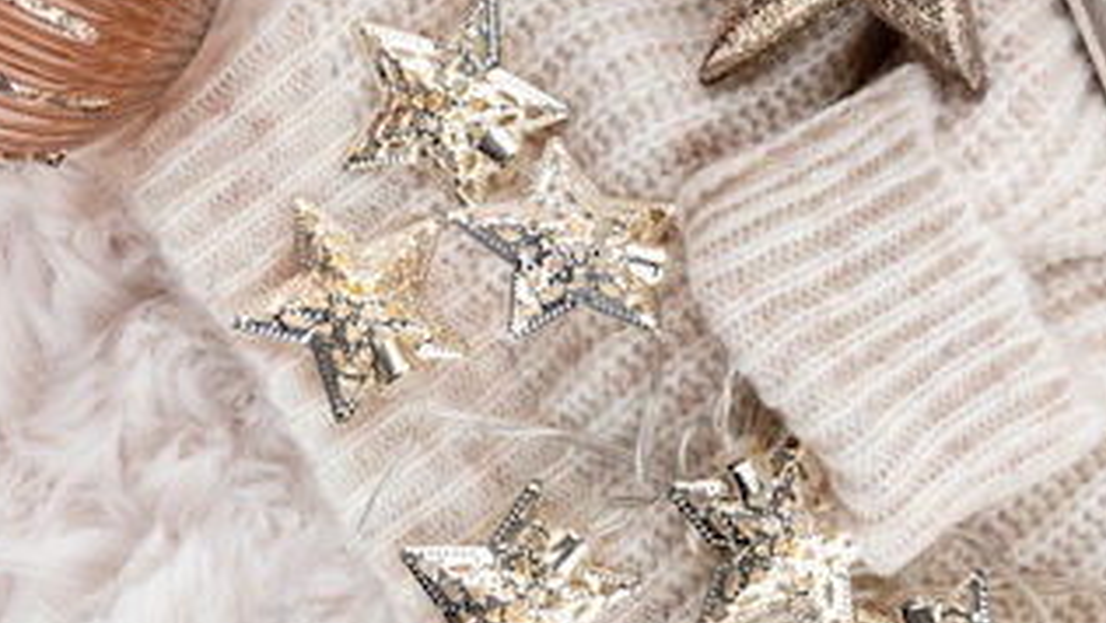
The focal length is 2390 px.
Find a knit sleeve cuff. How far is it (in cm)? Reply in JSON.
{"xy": [887, 320], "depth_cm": 51.8}
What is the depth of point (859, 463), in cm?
51.6
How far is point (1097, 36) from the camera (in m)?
0.534
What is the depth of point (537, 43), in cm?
54.3
